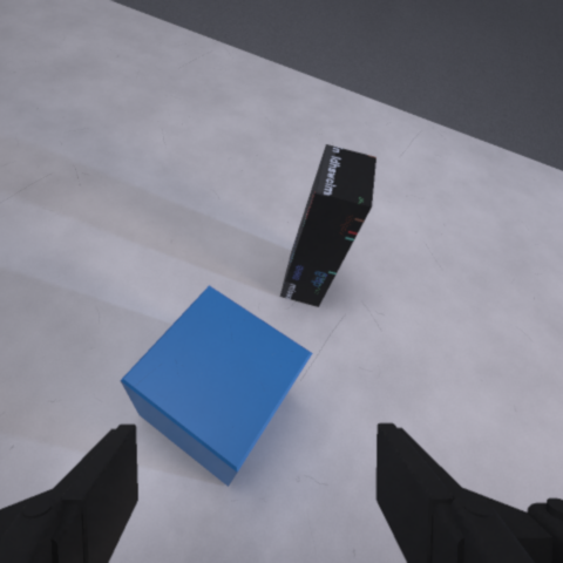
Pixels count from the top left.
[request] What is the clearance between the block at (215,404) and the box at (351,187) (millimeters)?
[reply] 53
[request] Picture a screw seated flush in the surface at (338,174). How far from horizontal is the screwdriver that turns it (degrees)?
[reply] 90
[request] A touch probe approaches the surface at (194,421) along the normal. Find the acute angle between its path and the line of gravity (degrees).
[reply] 0
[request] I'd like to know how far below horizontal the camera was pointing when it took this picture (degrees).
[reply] 55
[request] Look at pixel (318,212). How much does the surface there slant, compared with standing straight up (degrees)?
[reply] 0
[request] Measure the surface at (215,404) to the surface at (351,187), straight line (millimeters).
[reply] 119
